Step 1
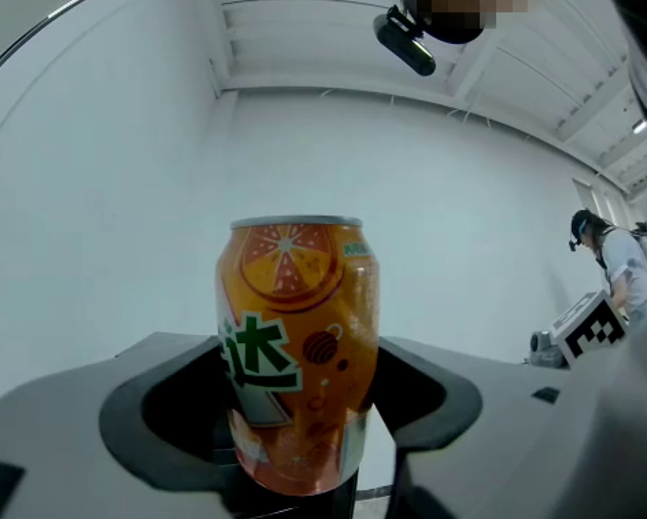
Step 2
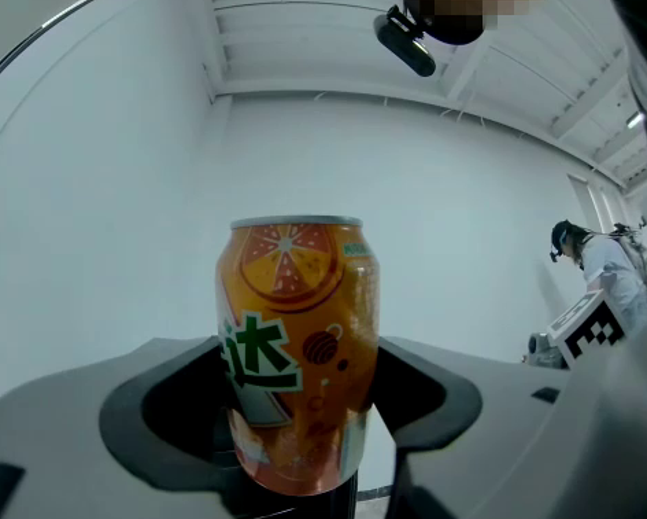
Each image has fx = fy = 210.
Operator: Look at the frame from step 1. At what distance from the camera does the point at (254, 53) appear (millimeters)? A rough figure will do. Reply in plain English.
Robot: The estimated depth of the point at (254, 53) from the camera is 1062 millimeters.
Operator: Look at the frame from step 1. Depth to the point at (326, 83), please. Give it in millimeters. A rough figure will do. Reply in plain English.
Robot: The camera sees the point at (326, 83) at a depth of 1263 millimeters.
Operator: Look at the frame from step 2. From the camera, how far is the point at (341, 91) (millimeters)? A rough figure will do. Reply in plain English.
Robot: The point at (341, 91) appears at a camera distance of 1332 millimeters.
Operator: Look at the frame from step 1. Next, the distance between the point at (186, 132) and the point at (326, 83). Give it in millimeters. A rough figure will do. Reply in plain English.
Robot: The straight-line distance between the point at (186, 132) and the point at (326, 83) is 1110 millimeters.
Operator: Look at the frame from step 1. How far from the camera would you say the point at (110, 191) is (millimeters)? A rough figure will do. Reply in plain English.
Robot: The point at (110, 191) is at a depth of 463 millimeters.
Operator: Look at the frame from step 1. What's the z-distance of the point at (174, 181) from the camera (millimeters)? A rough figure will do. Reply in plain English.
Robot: The camera sees the point at (174, 181) at a depth of 854 millimeters.
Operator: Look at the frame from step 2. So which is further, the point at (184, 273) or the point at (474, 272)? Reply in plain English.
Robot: Looking at the point at (184, 273) and the point at (474, 272), the one further back is the point at (474, 272).
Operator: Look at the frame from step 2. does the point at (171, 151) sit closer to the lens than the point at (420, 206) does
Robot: Yes.
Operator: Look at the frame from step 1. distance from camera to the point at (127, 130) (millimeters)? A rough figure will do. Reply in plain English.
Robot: The point at (127, 130) sits 474 millimeters from the camera.
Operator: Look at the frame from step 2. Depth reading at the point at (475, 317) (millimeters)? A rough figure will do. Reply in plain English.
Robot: The z-distance from the camera to the point at (475, 317) is 1267 millimeters.
